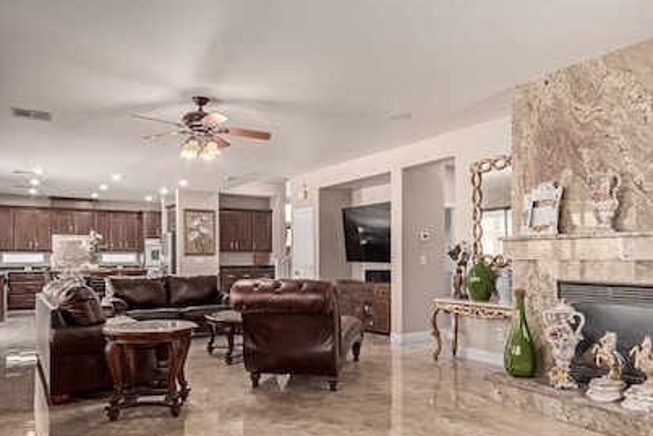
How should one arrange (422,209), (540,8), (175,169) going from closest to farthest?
1. (540,8)
2. (422,209)
3. (175,169)

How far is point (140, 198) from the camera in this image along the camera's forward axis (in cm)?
1225

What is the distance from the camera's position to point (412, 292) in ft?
22.6

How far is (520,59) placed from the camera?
3895 millimetres

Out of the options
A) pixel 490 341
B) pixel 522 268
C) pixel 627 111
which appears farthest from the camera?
pixel 490 341

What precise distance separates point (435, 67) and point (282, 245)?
25.9 feet

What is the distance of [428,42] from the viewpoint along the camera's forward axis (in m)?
3.61

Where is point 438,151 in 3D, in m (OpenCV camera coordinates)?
(1.37, -0.79, 6.29)

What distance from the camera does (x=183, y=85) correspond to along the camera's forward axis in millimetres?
4460

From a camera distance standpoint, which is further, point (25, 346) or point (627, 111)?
point (25, 346)

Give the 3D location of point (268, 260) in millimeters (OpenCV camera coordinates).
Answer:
(-1305, 973, 11607)

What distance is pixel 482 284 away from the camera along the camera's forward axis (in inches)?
207

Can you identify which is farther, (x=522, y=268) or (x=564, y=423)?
(x=522, y=268)

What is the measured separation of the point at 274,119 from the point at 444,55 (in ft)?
7.25

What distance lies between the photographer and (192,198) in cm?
1054

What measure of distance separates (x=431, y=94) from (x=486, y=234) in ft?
5.81

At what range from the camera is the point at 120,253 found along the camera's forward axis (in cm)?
1261

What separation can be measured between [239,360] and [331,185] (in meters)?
3.61

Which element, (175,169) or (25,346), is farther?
(175,169)

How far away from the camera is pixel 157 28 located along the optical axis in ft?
11.3

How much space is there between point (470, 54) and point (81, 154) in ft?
18.7

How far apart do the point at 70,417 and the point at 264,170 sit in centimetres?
557

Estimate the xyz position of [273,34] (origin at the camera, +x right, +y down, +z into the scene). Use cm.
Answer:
(-35, -120, 352)
